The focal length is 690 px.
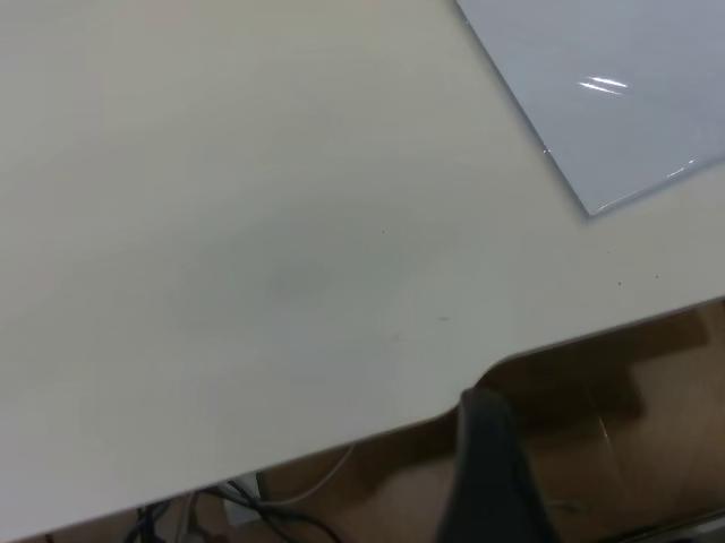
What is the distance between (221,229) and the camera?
482mm

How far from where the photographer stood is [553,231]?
1.569 feet

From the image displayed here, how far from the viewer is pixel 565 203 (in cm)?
48.4

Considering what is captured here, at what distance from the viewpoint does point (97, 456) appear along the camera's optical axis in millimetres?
437

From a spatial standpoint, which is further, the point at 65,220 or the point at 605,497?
the point at 605,497

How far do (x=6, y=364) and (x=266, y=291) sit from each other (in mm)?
174

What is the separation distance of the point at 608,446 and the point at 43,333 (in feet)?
3.02

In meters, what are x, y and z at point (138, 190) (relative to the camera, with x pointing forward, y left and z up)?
(0.492, 0.163, 0.063)

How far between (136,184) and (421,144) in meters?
0.20

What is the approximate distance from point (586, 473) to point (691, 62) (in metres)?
0.76

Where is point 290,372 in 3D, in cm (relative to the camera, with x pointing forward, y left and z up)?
(45.1, 5.2, -6.1)

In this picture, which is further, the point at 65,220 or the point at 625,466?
the point at 625,466

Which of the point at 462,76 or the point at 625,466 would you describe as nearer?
the point at 462,76

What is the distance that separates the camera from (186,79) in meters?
0.52

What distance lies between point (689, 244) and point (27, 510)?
1.503 ft

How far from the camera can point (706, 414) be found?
44.56 inches

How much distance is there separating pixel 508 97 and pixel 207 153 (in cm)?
22.2

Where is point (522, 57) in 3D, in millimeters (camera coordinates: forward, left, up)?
(519, -113, 166)

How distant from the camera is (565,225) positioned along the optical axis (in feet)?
1.57

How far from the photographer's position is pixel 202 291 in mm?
469

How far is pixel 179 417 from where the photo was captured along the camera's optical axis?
0.44 metres
